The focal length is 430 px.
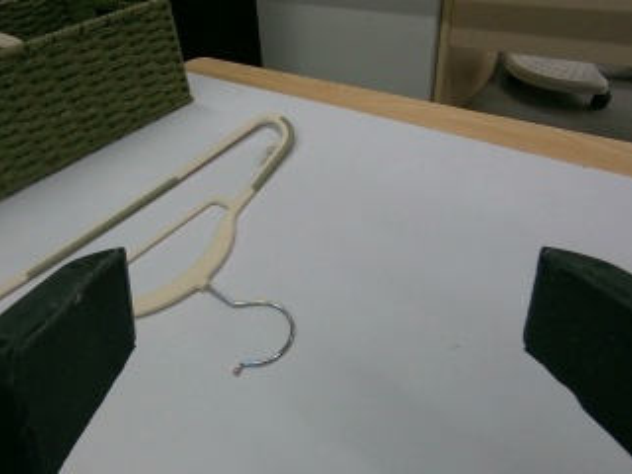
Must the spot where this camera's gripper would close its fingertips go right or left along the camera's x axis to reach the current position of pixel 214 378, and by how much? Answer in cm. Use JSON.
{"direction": "left", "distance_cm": 5.9}

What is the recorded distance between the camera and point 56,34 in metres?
0.381

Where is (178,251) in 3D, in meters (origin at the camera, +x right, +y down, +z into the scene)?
(-0.104, 0.011, 0.320)

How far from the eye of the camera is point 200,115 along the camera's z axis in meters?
0.495

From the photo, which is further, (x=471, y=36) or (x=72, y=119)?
(x=471, y=36)

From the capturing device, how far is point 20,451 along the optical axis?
5.9 cm

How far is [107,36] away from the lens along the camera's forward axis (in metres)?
0.418

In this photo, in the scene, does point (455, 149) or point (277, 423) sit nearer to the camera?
point (277, 423)

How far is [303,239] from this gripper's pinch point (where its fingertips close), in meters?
0.208

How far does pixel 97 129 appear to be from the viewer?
1.452 ft

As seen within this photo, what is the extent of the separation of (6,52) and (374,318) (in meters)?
0.382

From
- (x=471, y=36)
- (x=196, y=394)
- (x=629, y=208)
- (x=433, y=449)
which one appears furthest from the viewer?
(x=471, y=36)

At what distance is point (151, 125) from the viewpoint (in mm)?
489

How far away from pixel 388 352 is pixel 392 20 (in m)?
1.434

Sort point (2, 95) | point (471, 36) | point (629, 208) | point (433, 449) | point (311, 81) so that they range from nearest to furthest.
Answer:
point (433, 449), point (629, 208), point (2, 95), point (311, 81), point (471, 36)

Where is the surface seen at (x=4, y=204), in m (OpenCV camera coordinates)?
(-0.295, -0.031, 0.387)

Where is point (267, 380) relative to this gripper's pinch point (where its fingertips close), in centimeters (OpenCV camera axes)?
(-2.9, 7.3, 12.4)

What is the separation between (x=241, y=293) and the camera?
28.5 centimetres

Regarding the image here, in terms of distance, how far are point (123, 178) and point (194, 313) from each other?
199 mm

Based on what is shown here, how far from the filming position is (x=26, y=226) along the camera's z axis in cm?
35.8

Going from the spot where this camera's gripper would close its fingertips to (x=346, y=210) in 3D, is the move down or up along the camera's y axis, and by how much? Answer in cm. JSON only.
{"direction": "up", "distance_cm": 2.8}

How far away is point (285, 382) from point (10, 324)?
187 mm

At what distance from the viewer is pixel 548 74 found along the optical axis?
164.2 cm

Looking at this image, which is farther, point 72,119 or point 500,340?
point 72,119

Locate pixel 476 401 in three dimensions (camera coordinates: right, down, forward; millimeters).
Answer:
(81, 83, 220)

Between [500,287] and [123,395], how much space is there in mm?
234

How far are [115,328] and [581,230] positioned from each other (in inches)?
12.49
